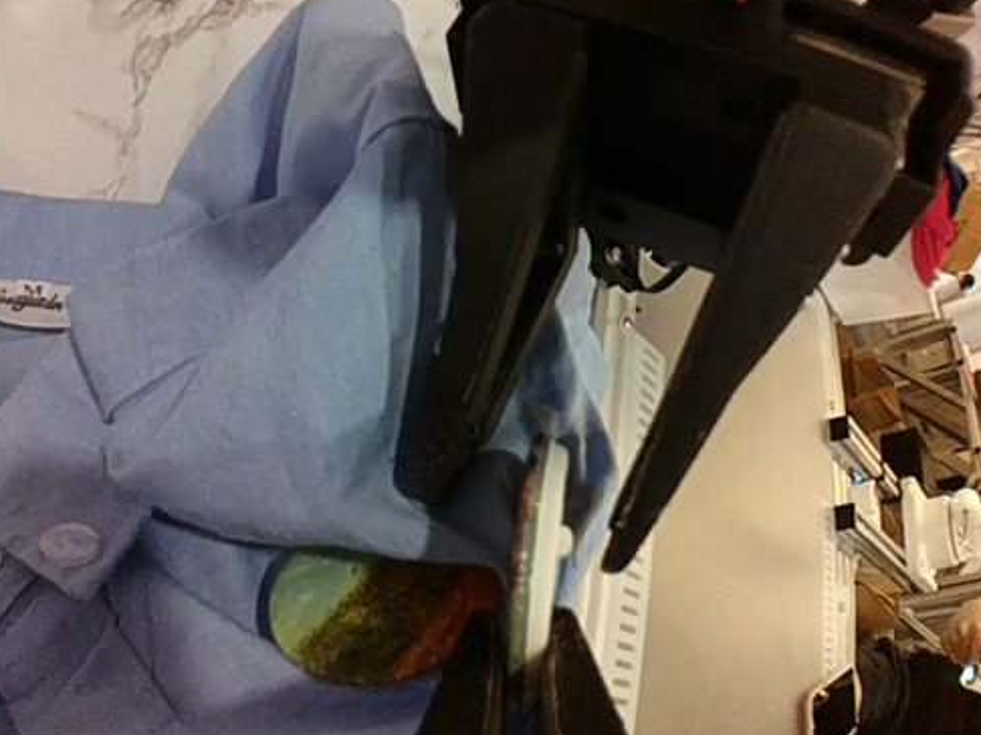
- Tapping the shirt near (x=93, y=485) on its left edge sends it which way, away from the centre or toward the centre of the image?
- toward the centre
- When adding a border on one side to centre the white button near (x=71, y=544), which side is left without a border, right or left?
- right
